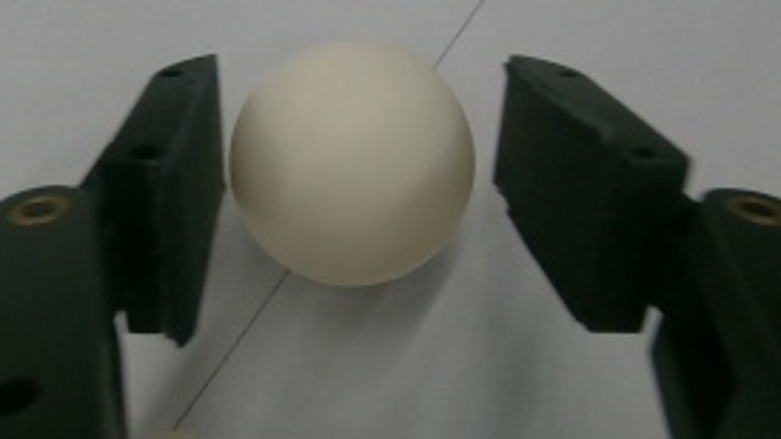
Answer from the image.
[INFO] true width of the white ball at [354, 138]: 3.5 centimetres.
